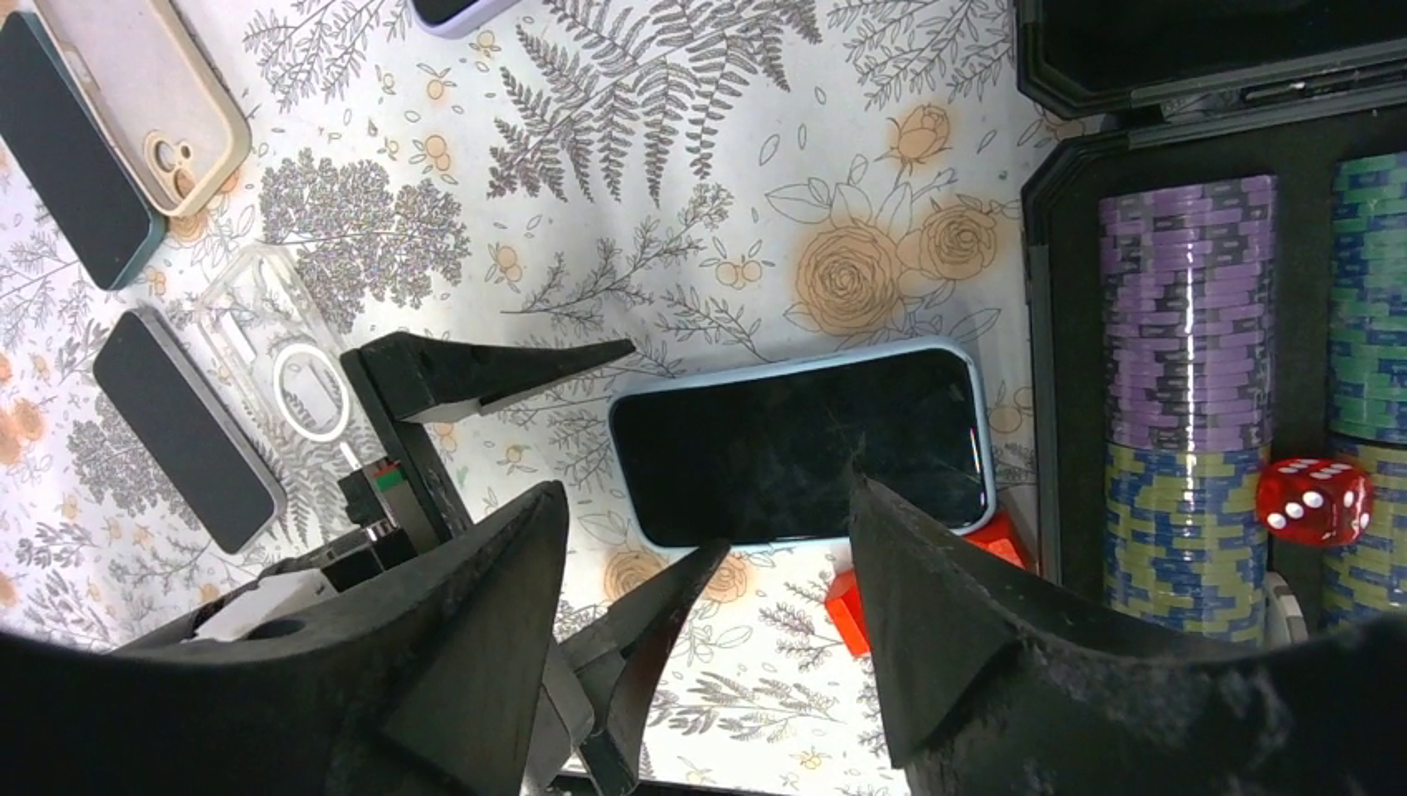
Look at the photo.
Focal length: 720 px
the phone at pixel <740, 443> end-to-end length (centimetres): 14.9
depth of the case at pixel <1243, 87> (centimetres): 17.2
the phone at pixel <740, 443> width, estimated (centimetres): 7.3
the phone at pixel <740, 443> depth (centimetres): 29.1
